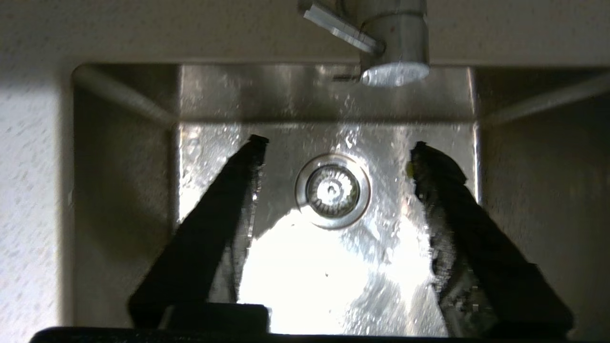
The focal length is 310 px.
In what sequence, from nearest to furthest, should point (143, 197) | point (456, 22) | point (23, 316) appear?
point (23, 316) → point (456, 22) → point (143, 197)

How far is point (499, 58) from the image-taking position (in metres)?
0.299

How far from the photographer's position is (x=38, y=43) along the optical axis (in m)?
0.258

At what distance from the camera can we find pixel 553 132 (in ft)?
1.193

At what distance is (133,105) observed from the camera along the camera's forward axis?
13.26 inches

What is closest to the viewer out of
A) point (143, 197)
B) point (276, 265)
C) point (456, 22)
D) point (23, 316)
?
point (23, 316)

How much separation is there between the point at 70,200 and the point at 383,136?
407 mm

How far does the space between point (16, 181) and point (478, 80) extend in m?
0.438

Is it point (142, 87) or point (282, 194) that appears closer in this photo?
point (142, 87)

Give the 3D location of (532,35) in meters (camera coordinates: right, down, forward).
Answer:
(0.216, -0.139, 0.302)

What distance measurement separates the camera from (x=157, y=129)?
413 mm

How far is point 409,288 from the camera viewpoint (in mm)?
498

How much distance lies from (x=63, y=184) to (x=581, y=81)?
50.4 centimetres

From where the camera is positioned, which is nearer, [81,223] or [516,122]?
[81,223]

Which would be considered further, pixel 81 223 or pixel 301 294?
pixel 301 294

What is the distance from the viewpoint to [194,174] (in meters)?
0.459

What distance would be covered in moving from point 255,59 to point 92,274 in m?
0.254

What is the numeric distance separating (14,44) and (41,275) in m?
0.192

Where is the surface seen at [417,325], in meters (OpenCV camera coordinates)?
(0.171, 0.233, 0.496)

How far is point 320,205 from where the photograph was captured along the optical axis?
0.490m

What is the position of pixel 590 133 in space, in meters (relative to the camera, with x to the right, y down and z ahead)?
(0.291, -0.048, 0.324)

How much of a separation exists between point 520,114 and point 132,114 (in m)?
0.476

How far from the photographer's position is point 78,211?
0.903 ft
